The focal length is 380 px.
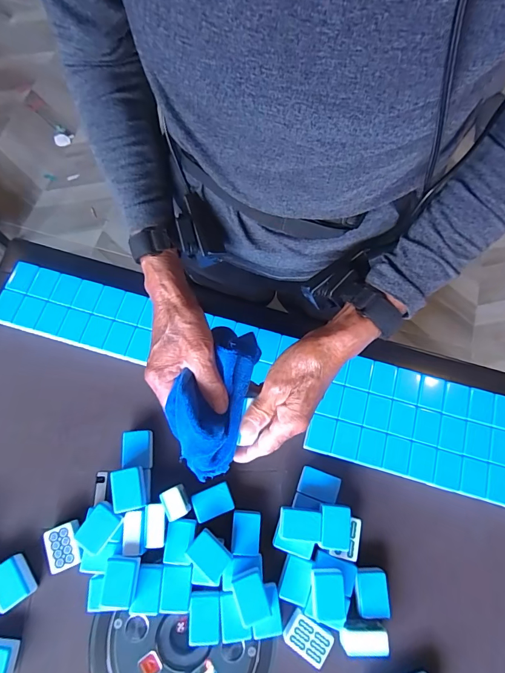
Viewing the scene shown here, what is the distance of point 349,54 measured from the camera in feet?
0.620

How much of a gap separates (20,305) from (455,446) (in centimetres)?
70.2

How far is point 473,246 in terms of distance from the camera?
32.6 cm

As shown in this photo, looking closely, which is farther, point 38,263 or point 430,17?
point 38,263

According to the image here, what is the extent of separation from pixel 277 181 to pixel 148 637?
22.58 inches

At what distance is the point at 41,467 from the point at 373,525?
0.494 m

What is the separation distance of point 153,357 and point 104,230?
4.672ft

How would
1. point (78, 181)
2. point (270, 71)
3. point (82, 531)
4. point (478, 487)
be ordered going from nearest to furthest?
point (270, 71), point (82, 531), point (478, 487), point (78, 181)

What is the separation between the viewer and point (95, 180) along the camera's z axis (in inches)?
66.63

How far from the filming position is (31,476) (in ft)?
1.814

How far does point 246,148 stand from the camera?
0.950ft

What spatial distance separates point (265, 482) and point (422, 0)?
0.536m

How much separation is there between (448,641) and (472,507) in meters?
0.177

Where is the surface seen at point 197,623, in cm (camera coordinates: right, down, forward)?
(-7.0, 36.3, 47.7)

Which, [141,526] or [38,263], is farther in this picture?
[38,263]

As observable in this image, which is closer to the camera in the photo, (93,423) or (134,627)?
(134,627)

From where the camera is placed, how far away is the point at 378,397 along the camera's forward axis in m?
0.577

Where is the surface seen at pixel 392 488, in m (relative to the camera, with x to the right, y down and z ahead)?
(0.211, 0.229, 0.568)

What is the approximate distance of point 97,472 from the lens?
0.553 meters

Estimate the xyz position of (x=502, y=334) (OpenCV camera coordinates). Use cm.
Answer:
(103.7, -0.6, 156.3)

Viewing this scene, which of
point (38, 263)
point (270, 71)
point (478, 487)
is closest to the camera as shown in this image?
point (270, 71)

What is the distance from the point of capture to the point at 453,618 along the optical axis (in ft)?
1.687

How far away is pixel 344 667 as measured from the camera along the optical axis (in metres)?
0.502
